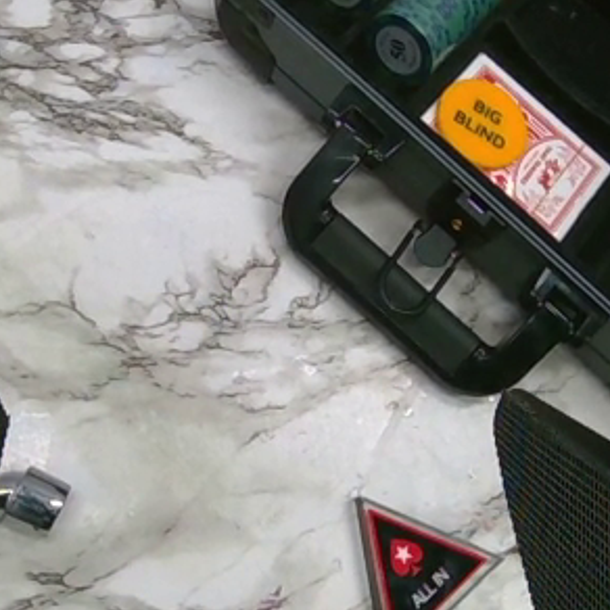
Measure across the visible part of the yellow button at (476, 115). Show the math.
Real size ~ 4.8 cm
Edges: (448, 90), (521, 156)
Size in the image = sqrt((521 - 448)**2 + (156 - 90)**2) = 98 px
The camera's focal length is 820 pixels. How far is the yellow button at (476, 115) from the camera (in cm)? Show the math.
Distance from the camera = focal length * real size / size in the image = 820 * 4.8 / 98 = 40.2 cm
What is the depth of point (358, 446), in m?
0.363
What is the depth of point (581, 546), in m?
0.109
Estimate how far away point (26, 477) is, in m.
0.307
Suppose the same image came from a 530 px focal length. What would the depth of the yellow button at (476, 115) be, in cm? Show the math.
Distance from the camera = focal length * real size / size in the image = 530 * 4.8 / 98 = 26.0 cm
